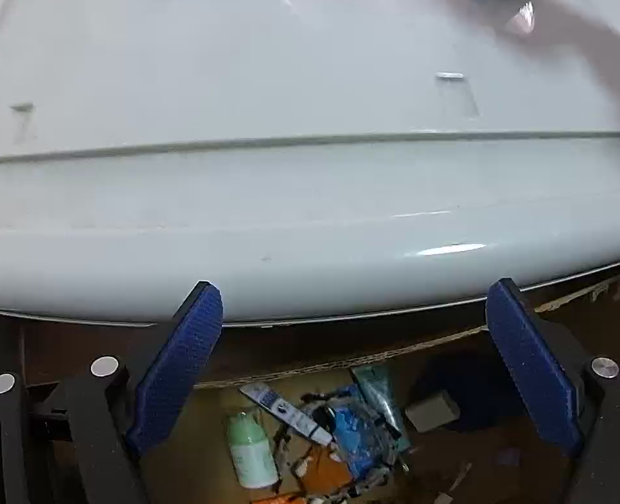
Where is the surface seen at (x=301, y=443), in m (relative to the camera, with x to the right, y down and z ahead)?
(-0.016, 0.230, 0.436)

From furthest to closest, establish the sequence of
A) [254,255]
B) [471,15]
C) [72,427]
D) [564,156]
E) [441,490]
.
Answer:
1. [441,490]
2. [471,15]
3. [564,156]
4. [254,255]
5. [72,427]

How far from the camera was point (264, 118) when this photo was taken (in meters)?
0.16

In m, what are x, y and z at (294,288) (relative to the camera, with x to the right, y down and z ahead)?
(-0.006, 0.013, 0.143)

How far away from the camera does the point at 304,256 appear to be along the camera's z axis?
0.14 meters

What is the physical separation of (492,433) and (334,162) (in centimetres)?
45.9

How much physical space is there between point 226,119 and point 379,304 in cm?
9.9

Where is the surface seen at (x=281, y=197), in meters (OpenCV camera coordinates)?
(-0.011, -0.021, 0.153)

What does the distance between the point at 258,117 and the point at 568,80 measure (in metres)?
0.18

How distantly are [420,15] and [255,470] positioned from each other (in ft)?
1.49

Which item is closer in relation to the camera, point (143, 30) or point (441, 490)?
point (143, 30)

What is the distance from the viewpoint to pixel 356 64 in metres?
0.17

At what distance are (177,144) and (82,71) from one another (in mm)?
78

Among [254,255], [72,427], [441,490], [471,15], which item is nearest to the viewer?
[72,427]

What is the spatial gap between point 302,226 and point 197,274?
43 mm

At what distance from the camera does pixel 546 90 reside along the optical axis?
0.576ft

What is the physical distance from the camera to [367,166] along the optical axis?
0.16 metres

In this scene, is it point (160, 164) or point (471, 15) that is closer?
point (160, 164)

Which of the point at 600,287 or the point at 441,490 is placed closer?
the point at 600,287

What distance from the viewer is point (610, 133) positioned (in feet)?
0.56

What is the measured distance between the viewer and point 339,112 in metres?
0.17

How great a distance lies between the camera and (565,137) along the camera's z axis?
0.555 ft

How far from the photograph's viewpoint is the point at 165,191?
152 mm
